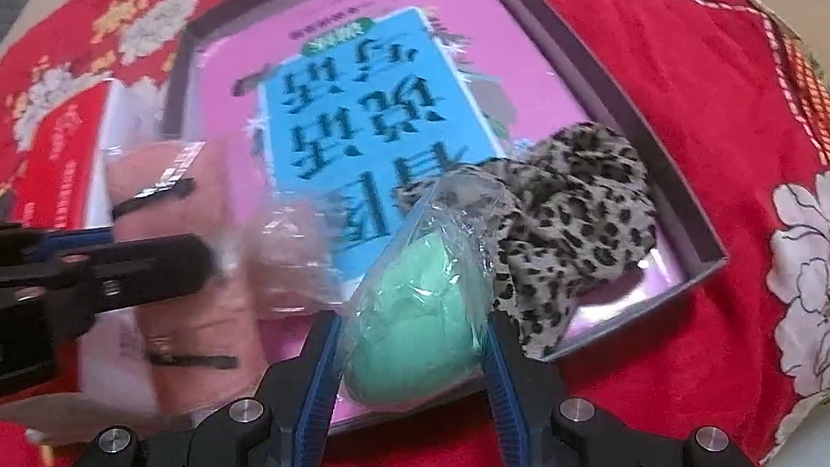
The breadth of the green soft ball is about 2.9 centimeters.
